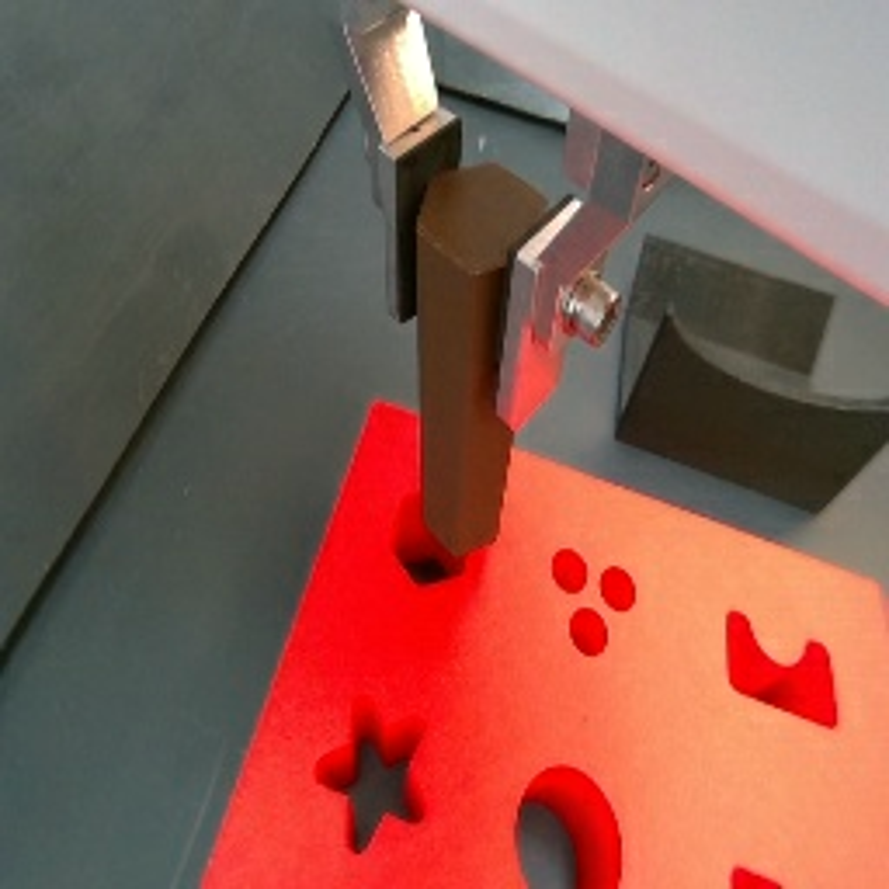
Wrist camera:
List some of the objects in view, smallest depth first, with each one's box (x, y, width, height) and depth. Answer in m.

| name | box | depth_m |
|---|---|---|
| red shape sorter board | [205, 406, 684, 483] | 0.202 |
| black curved block | [618, 236, 271, 274] | 0.270 |

